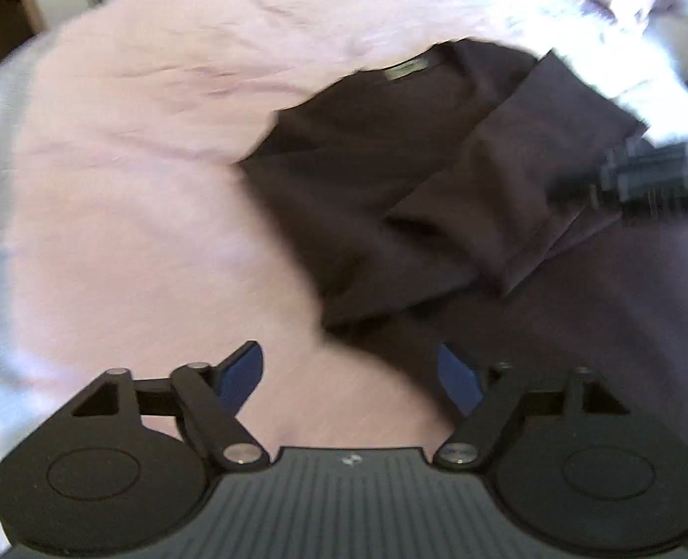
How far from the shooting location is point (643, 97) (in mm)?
474

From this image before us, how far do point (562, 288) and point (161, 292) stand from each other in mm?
313

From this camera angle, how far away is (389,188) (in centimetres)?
30.7

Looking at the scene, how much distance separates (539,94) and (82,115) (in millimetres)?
602

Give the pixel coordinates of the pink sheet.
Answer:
(126,179)

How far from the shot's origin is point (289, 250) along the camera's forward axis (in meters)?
0.289

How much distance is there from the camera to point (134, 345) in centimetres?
25.1

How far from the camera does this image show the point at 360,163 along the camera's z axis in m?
0.322

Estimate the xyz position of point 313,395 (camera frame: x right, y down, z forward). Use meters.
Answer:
(-0.020, 0.075, 0.233)

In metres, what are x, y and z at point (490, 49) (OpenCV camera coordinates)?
(0.202, -0.320, 0.421)

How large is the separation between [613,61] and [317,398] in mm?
820

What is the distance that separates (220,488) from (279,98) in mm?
411

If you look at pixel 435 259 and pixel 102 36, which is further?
pixel 102 36

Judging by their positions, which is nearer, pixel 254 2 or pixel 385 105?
pixel 385 105

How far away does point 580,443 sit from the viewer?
5.7cm

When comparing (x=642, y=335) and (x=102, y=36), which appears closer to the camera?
(x=642, y=335)

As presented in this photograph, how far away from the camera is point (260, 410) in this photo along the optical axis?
22.8cm

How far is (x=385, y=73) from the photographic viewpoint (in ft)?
1.331
